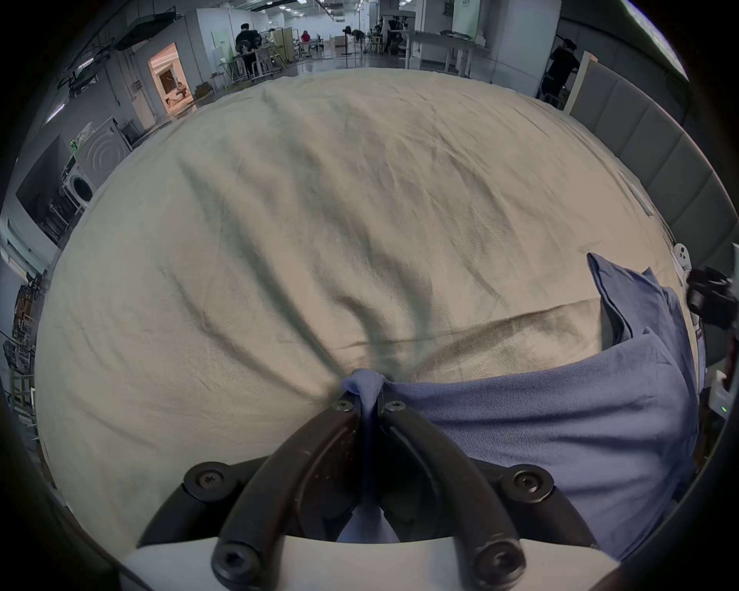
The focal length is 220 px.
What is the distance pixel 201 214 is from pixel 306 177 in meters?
0.085

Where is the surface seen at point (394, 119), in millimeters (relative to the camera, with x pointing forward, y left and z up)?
(184, -27, 191)

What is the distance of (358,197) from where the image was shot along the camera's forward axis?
0.126 meters

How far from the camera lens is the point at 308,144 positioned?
158 mm

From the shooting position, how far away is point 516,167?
0.510 ft

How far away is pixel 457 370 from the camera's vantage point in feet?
0.298

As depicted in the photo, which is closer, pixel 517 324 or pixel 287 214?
pixel 517 324

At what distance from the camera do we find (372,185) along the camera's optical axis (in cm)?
13.1

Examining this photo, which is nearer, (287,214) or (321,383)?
(321,383)

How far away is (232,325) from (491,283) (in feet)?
0.431

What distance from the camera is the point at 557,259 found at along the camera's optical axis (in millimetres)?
112

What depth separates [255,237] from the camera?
4.46 inches

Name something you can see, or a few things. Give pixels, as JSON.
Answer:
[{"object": "shirt", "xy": [560, 432]}]

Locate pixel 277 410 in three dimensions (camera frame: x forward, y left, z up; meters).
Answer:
(0.078, 0.038, -0.047)

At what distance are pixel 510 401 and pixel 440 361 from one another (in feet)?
0.144

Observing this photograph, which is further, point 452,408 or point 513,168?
point 513,168

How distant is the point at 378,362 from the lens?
92mm

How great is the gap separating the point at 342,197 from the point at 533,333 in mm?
135
